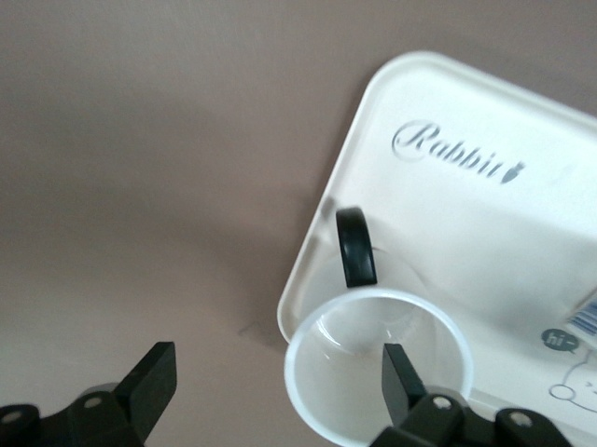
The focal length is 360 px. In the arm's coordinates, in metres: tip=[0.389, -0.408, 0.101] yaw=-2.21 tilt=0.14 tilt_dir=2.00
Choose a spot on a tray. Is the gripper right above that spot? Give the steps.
Tray: pixel (467, 169)
Spot straight below the gripper: (296, 285)
Error right in the image: about 0.114 m
Error up in the image: about 0.080 m
Image right, in the arm's axes = (cos(yaw), sin(yaw)) = (cos(-2.21), sin(-2.21)) = (-0.597, -0.803)
Image up, in the arm's axes = (-sin(yaw), cos(yaw)) = (0.803, -0.597)
Move = error right * image right + error up * image up = 0.114 * (-0.597, -0.803) + 0.080 * (0.803, -0.597) = (-0.004, -0.139) m
Target = tip + move = (0.389, -0.408) + (-0.004, -0.139) = (0.385, -0.547) m
Distance to move = sqrt((-0.004)^2 + (-0.139)^2) = 0.139 m
Lined up (within 0.02 m)? 0.139 >= 0.02, so no
